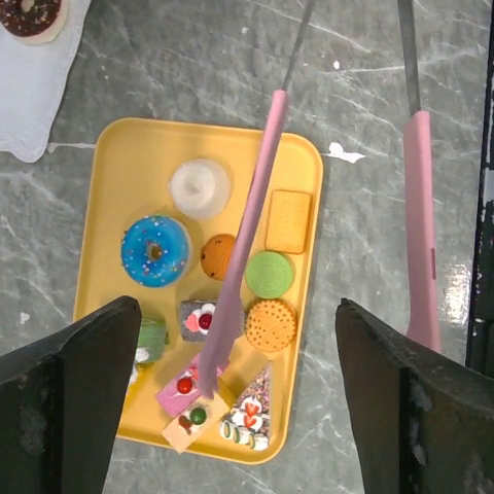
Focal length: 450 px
- Which of the two gets the smaller horizontal pixel coordinate, the chocolate donut at x=20, y=23 or the white round pastry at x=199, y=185?
- the chocolate donut
- Ranking the objects by how close they appear to the image's bottom edge, closest first, does the blue donut at x=156, y=242 rank above the chocolate donut at x=20, y=23?
- yes
- Is it wrong to say that the blue donut at x=156, y=242 sits right of the chocolate donut at x=20, y=23 from the camera's point of view?
- no
